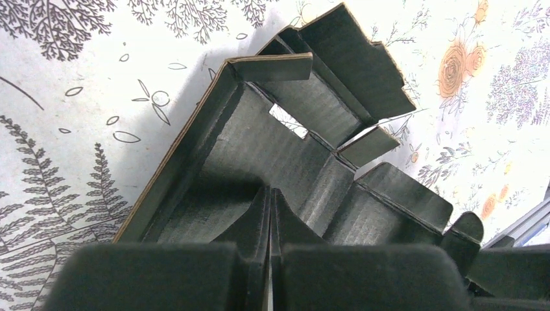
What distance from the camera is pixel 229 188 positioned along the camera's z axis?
14.2cm

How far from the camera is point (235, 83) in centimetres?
13.0

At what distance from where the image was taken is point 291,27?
4.92 inches

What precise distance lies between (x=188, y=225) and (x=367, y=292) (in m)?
0.118

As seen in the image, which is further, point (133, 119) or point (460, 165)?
point (460, 165)

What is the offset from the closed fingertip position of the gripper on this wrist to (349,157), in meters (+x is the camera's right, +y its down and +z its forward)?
(0.048, -0.020, 0.027)

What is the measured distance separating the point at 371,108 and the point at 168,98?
107 mm

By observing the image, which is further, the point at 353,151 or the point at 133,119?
the point at 353,151

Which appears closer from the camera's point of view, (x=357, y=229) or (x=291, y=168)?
(x=291, y=168)

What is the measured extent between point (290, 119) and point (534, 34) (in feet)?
1.056

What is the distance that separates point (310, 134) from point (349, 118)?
1.02 inches

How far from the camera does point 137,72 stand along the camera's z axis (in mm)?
108

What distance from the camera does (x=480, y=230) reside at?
194 mm

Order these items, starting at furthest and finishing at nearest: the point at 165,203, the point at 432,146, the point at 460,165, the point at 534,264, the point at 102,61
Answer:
the point at 460,165
the point at 432,146
the point at 534,264
the point at 165,203
the point at 102,61

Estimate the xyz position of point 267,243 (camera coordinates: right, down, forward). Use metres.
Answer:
(-0.003, 0.024, 0.080)

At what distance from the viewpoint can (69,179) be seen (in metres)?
0.105

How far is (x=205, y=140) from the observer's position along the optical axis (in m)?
0.129

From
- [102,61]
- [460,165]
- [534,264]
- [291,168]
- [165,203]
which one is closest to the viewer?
[102,61]

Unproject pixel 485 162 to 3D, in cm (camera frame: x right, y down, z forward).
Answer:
(23.7, 0.5, 31.2)

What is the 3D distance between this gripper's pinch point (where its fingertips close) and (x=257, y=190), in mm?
8

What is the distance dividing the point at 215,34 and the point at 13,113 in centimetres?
7.8

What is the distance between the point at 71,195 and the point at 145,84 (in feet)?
0.169

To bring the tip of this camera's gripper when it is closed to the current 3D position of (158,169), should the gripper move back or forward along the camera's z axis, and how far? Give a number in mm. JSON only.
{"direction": "back", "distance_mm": 28}

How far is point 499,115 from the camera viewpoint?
30.0 cm

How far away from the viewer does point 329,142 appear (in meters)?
0.169

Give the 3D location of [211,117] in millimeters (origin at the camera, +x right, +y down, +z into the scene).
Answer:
(-29, -19, 127)

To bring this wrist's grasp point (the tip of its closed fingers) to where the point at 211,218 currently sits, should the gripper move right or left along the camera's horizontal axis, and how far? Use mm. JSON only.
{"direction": "left", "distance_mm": 30}
